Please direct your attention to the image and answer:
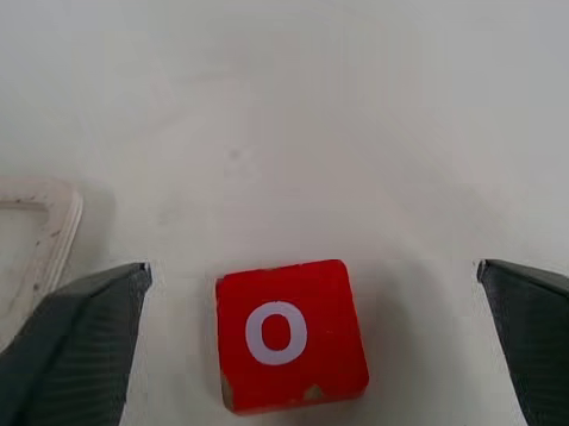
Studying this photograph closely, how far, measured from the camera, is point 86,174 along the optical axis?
0.478 feet

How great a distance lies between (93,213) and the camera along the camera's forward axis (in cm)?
14.0

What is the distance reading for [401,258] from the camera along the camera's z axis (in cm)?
12.8

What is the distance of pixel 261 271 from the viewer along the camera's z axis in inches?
4.55

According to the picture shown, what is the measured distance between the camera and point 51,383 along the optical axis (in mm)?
60

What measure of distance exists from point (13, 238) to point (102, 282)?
68 mm

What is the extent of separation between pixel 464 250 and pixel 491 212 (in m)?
0.014

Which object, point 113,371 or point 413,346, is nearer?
point 113,371

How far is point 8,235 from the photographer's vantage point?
0.134 meters

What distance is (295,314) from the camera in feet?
0.360

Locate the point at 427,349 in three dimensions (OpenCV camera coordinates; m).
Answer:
(0.036, 0.034, 0.115)

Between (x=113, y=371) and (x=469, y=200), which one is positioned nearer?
(x=113, y=371)

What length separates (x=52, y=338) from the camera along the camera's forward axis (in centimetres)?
6.4

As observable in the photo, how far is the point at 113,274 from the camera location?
0.091 meters

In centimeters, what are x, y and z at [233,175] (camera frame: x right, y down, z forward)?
(-1.5, -1.1, 14.3)

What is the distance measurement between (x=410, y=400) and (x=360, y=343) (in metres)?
0.020

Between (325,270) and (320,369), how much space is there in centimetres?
2.4

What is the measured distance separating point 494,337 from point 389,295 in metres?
0.028

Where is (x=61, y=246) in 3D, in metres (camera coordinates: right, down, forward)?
(-0.061, 0.009, 0.129)

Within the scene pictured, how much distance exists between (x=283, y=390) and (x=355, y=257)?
43 millimetres
